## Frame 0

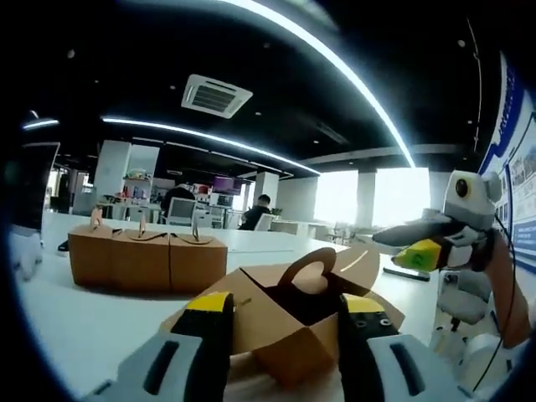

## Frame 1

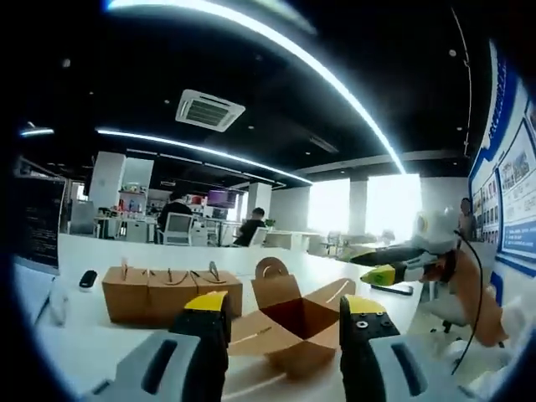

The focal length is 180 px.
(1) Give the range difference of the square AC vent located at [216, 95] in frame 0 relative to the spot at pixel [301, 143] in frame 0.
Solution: -2.20 metres
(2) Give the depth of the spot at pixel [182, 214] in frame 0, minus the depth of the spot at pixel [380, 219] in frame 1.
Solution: -1.71 metres
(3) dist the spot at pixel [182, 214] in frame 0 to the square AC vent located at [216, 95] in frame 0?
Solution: 1.85 metres
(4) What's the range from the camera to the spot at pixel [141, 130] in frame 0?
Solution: 3.09 metres
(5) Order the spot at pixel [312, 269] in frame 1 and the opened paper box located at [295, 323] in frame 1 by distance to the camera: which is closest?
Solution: the opened paper box located at [295, 323] in frame 1
